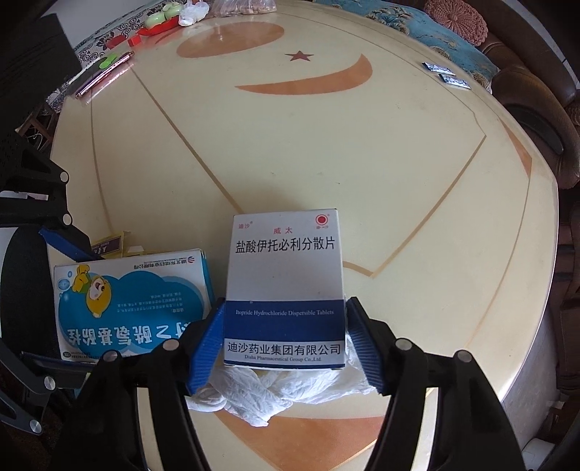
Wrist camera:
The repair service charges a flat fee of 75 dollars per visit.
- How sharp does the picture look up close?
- Fairly sharp and in focus
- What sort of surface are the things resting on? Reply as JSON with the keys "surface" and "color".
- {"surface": "table", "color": "cream with brown patterns"}
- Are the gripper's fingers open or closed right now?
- The gripper is partly open, with its fingers on either side of a box.
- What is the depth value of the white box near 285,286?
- Roughly 10.5 cm
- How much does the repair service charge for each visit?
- 75 dollars
